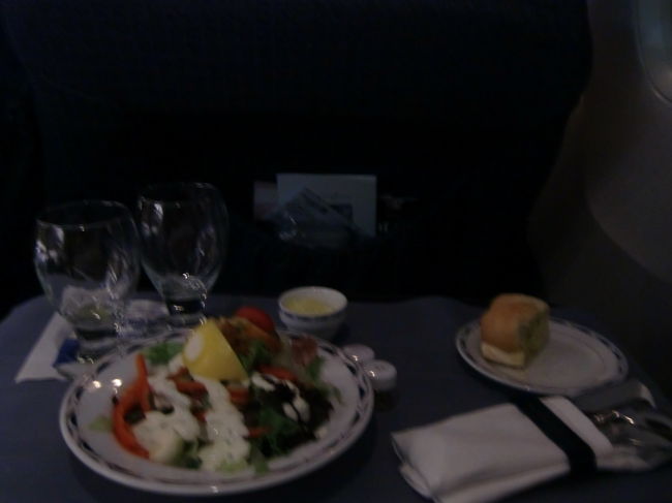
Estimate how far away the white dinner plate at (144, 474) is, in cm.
46.6
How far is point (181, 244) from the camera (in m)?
0.567
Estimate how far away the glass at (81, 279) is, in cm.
54.4
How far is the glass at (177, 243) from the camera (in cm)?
60.8
